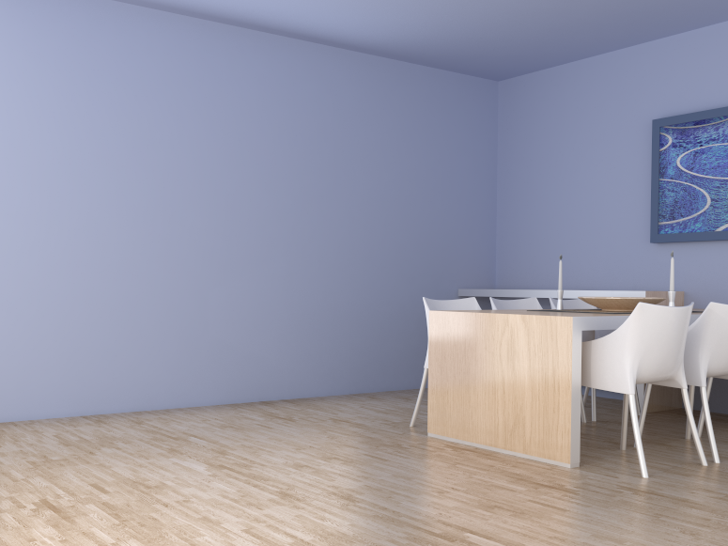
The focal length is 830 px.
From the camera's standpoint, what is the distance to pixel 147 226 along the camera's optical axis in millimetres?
5530

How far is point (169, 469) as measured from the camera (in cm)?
376

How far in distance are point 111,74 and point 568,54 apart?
3554 mm

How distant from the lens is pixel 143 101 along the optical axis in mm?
5525

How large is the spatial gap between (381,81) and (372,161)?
0.65m

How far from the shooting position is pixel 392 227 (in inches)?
269

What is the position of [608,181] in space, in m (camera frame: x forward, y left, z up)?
(6.65, -1.90, 0.71)

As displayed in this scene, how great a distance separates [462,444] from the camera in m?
4.54

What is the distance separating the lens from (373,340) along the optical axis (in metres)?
6.70

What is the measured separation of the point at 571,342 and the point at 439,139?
3501 millimetres

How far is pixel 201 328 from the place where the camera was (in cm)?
577

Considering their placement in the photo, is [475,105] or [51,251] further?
[475,105]

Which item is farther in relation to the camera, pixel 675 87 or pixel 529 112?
pixel 529 112

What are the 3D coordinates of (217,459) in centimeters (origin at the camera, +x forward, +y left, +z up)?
(401, 72, -91)

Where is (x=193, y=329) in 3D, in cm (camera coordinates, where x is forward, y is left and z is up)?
(573, 118, -39)

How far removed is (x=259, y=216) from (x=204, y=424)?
5.62 ft

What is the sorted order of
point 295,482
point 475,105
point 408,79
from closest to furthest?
point 295,482 < point 408,79 < point 475,105

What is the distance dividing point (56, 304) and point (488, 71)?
413cm

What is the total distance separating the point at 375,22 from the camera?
5891mm

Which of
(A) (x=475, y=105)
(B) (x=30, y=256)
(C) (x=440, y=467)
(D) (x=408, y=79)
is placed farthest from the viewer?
(A) (x=475, y=105)

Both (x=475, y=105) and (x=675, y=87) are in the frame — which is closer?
(x=675, y=87)

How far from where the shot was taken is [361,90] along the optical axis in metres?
6.64

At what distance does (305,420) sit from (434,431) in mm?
922
